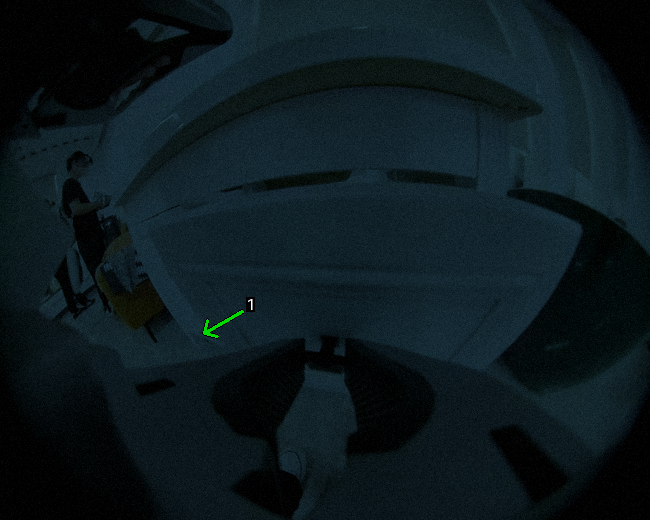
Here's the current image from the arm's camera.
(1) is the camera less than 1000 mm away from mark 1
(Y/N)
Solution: Y
